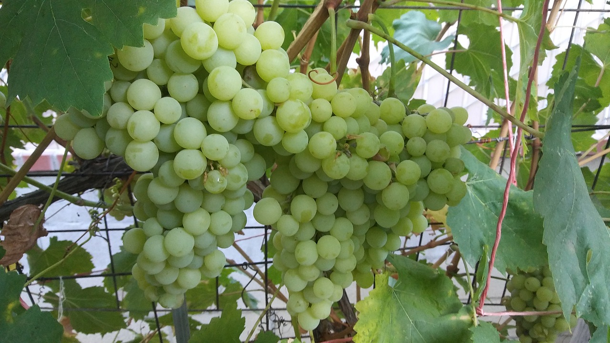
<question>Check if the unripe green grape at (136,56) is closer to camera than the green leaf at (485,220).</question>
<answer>Yes</answer>
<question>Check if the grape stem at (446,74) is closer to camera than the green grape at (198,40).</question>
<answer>No</answer>
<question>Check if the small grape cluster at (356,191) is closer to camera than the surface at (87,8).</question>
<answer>No</answer>
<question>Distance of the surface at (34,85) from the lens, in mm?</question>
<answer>205 mm</answer>
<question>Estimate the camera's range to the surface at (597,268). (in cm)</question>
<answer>27.7 cm</answer>
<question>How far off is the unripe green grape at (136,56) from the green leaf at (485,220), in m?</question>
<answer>0.236 m</answer>
